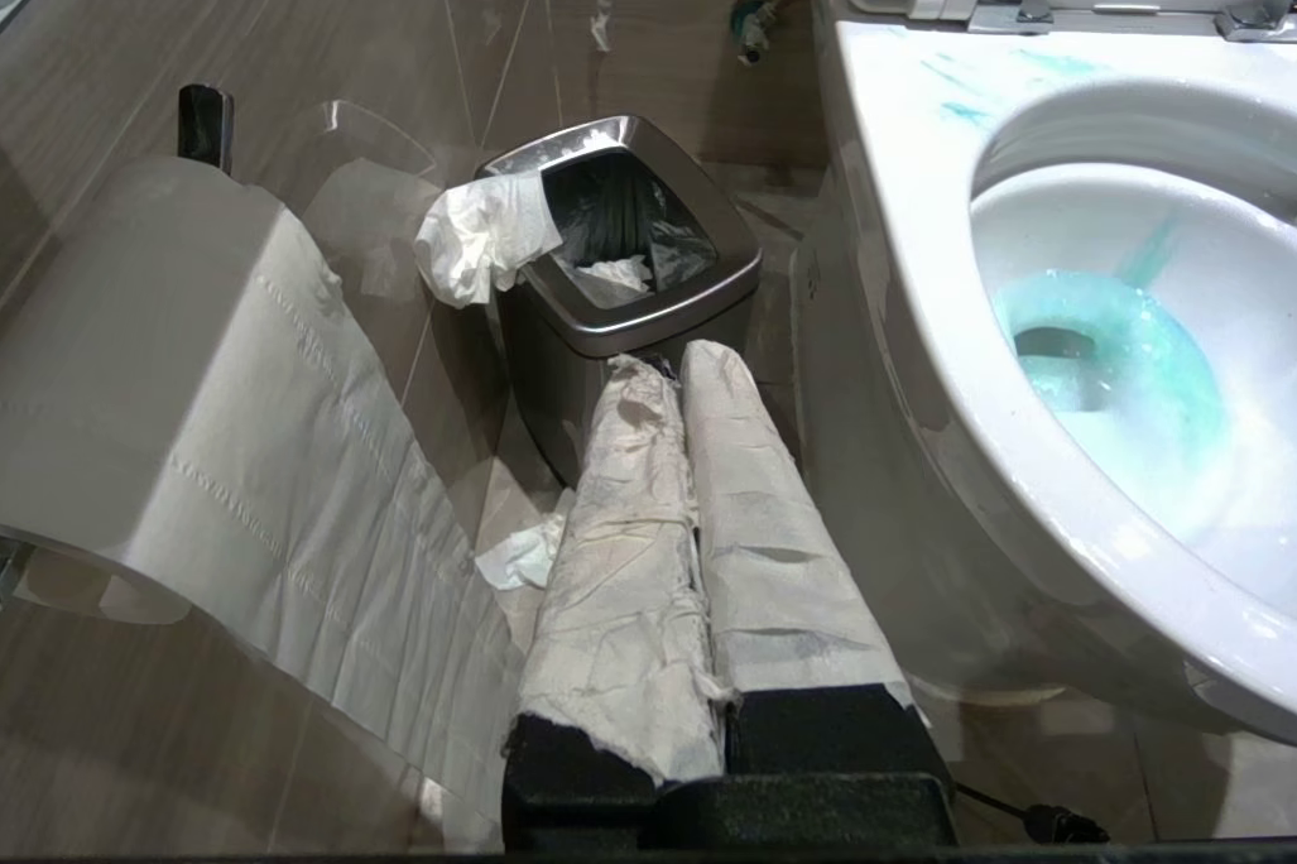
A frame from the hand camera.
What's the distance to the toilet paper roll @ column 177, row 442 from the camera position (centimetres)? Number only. 17.8
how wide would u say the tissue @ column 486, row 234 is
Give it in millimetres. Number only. 104
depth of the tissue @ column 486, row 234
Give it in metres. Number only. 0.628
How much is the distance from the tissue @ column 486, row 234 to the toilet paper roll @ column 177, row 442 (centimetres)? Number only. 47.3
